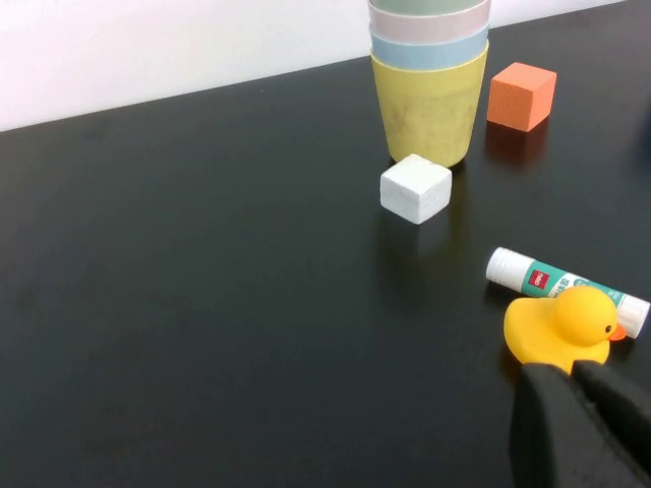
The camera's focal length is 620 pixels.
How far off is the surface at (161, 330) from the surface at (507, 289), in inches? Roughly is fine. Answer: roughly 8 in
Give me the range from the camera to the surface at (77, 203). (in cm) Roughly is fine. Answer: roughly 46 cm
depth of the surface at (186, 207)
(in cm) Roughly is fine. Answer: roughly 44 cm
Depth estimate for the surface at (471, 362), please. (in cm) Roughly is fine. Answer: roughly 32 cm
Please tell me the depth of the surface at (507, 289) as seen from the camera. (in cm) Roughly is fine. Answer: roughly 36 cm
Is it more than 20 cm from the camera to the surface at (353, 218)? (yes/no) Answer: yes
